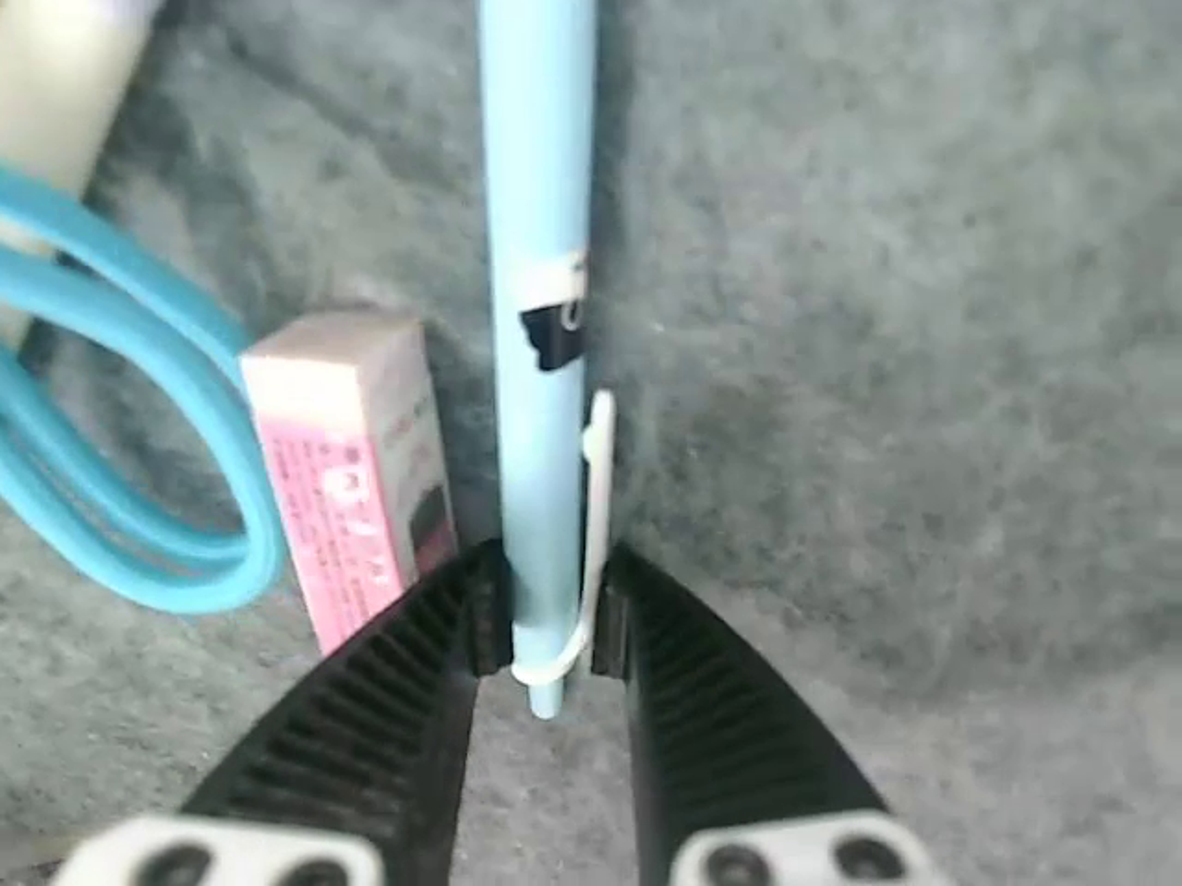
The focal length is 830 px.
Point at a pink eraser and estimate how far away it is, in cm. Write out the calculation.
Location: (351, 471)
Edge pixels: (324, 313), (389, 605)
Span in the image = √((389 - 324)² + (605 - 313)²) = 299 px
True span ≈ 3.8 cm
Distance = focal length · true span / span in the image = 830 · 3.8 / 299 = 10.5 cm
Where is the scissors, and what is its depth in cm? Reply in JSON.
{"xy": [111, 296], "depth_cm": 9.5}
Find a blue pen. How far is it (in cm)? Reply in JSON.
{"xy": [536, 222], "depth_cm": 8.4}
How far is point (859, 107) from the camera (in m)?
0.09
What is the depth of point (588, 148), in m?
0.08
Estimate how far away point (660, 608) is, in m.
0.11
